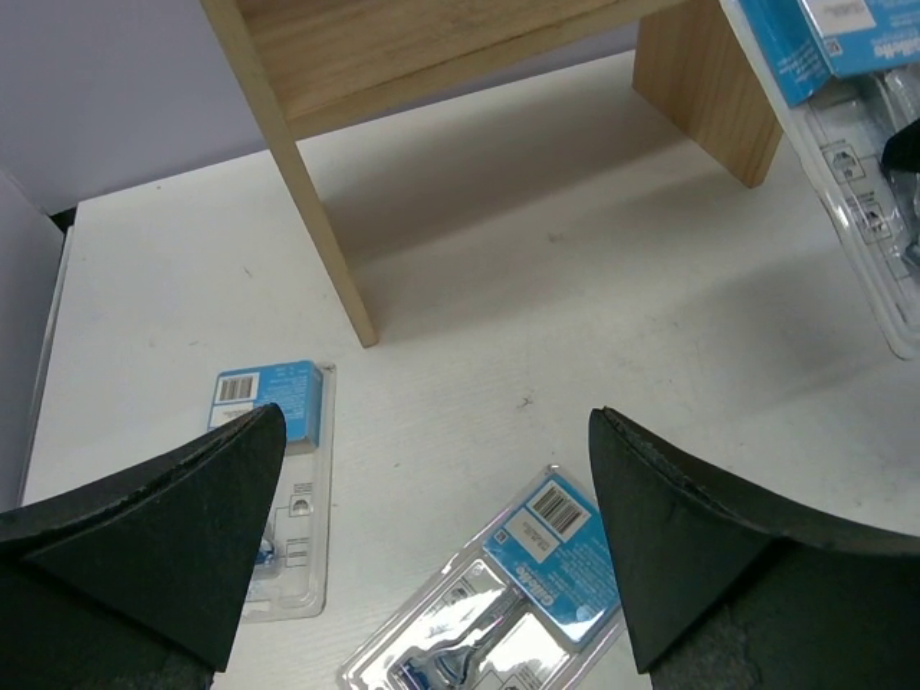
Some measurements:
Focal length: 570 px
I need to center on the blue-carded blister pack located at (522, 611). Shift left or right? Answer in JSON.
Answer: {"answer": "right"}
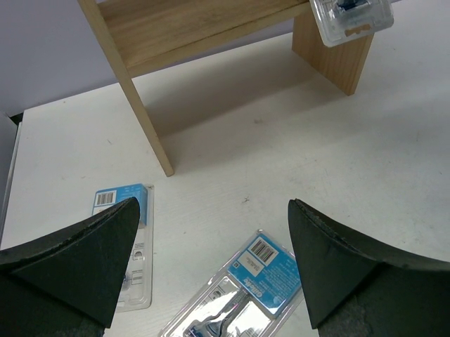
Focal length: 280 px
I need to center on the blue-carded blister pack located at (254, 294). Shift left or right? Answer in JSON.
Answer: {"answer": "right"}
